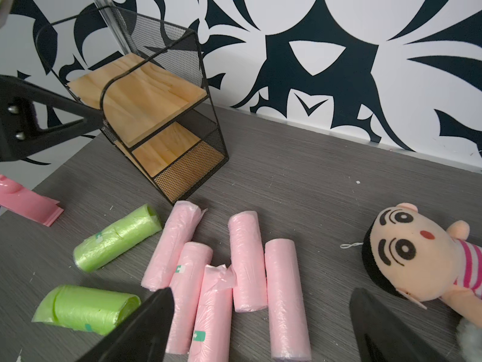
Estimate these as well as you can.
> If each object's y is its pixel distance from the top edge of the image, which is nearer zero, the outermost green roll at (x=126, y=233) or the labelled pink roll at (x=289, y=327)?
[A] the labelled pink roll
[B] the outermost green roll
B
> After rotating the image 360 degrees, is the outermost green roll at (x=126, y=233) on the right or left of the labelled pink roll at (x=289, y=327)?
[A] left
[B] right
A
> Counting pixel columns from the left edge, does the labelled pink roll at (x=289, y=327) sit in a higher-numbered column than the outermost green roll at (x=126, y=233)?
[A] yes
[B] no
A
